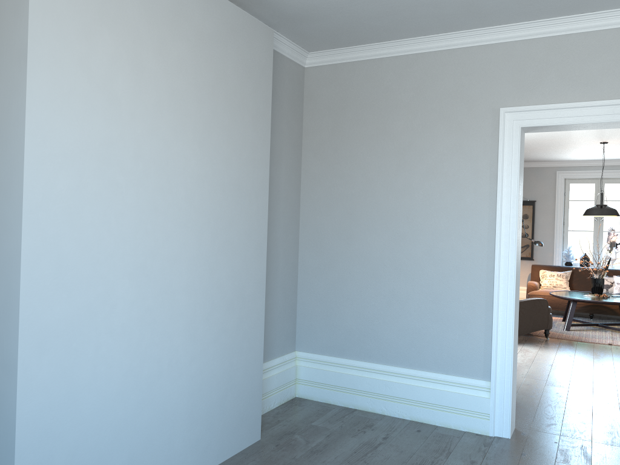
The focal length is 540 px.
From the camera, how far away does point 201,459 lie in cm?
291

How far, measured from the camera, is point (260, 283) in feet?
11.0

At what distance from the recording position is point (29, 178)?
1.98 metres

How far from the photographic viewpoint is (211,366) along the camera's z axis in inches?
116

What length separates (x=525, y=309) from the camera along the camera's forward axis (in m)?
6.73

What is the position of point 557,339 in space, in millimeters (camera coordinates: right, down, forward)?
(3241, 1446, 7035)

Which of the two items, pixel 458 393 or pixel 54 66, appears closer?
pixel 54 66

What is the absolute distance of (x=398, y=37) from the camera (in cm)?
385

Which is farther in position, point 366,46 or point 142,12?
point 366,46

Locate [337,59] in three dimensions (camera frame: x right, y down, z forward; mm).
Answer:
(215, -1324, 4181)

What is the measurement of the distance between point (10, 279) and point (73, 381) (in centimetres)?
49

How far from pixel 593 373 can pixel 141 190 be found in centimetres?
488

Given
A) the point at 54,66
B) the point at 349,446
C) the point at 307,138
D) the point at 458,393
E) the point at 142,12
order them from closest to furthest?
the point at 54,66 → the point at 142,12 → the point at 349,446 → the point at 458,393 → the point at 307,138

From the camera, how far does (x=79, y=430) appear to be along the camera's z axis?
2.20 m

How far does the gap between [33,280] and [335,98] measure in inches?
111

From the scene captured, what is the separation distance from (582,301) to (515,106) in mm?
4907

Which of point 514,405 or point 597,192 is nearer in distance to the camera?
point 514,405

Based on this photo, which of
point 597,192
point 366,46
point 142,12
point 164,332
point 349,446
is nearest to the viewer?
point 142,12

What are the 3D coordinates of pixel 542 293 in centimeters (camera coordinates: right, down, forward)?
(386, 108, 894)

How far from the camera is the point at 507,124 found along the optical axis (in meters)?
3.59

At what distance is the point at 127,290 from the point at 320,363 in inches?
85.3

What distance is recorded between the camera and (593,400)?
14.6ft

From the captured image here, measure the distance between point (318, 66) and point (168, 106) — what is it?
6.49 feet
